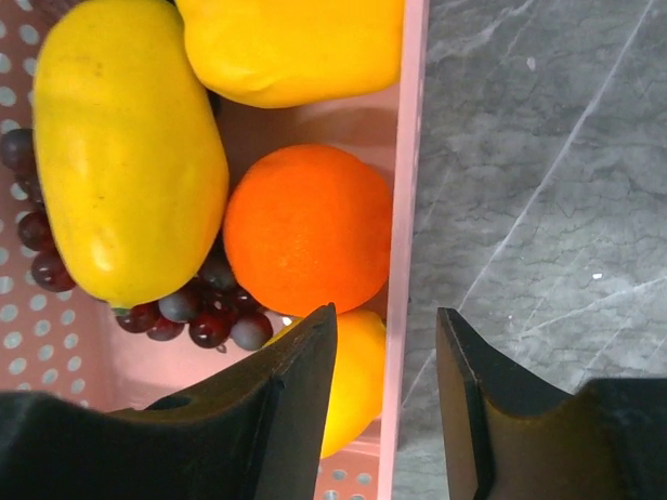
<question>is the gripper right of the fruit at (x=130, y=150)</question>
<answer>yes</answer>
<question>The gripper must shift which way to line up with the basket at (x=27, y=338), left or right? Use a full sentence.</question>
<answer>In the photo, the basket is found to the left of the gripper.</answer>
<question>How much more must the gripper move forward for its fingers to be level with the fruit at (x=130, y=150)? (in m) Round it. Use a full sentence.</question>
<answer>The approach depth from the fingertips to the fruit at (x=130, y=150) is about 0.05 metres.</answer>
